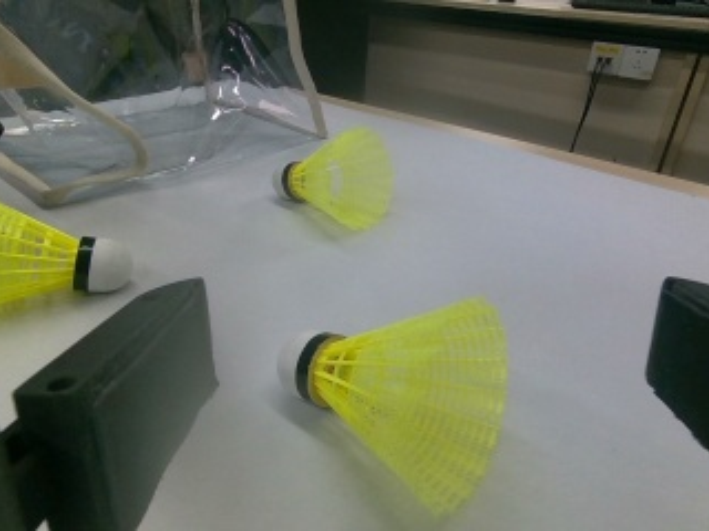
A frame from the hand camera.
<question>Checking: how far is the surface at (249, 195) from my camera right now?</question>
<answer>13.8 inches.</answer>
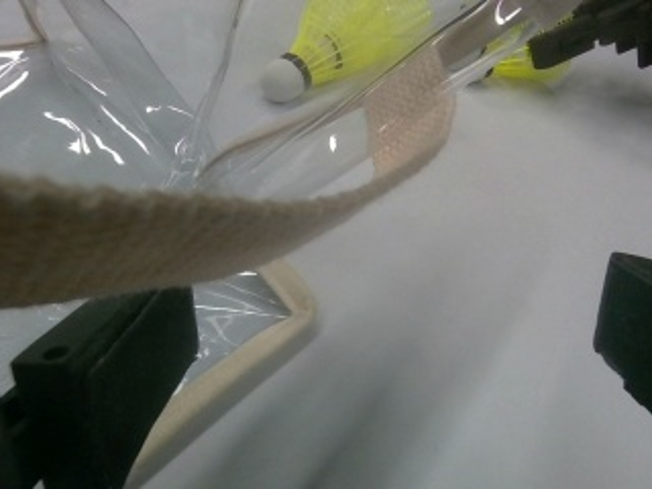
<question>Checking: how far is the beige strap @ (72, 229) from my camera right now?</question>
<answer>1.4 inches.</answer>
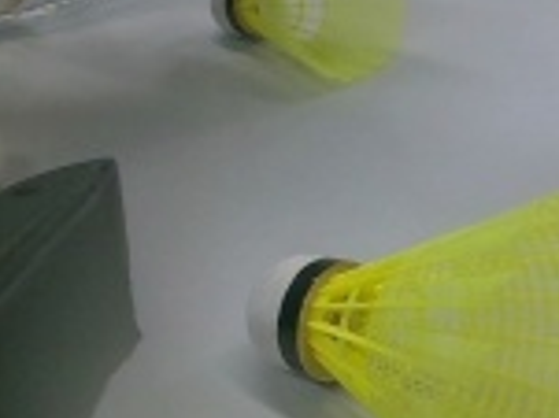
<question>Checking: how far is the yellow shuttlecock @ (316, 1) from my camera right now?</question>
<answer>12.4 inches.</answer>
